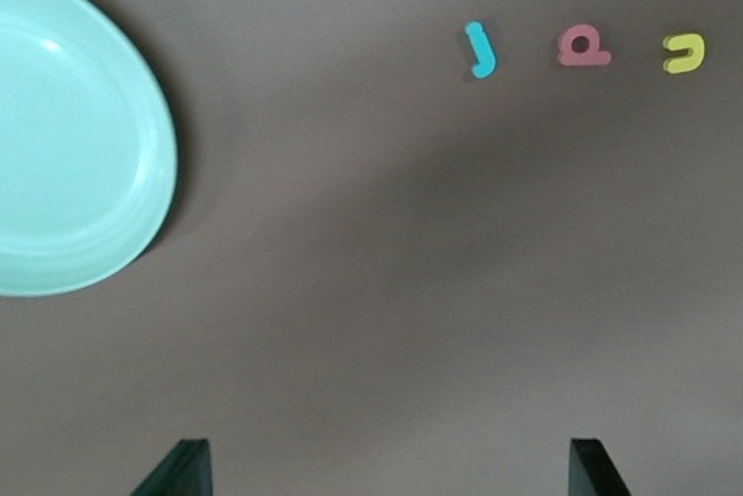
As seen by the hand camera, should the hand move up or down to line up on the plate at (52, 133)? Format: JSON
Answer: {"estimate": "up"}
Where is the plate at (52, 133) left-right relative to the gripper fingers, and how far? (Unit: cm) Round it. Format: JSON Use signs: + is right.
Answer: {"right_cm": -21}
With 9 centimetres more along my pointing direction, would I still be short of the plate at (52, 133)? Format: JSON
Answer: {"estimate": true}
